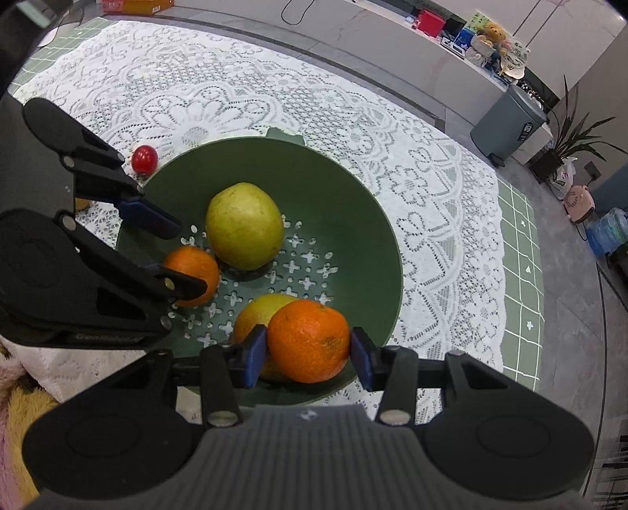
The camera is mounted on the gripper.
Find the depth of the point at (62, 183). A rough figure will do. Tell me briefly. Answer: The z-distance from the camera to the point at (62, 183) is 9 cm.
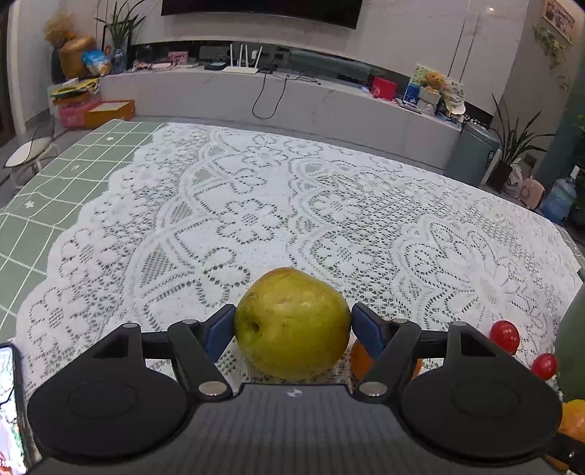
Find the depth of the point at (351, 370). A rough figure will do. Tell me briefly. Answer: The z-distance from the camera to the point at (351, 370) is 16 cm.
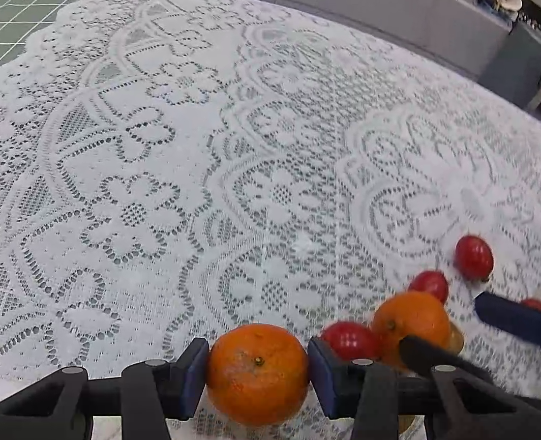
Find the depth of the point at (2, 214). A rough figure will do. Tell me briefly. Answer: The z-distance from the camera to the point at (2, 214) is 20 cm.
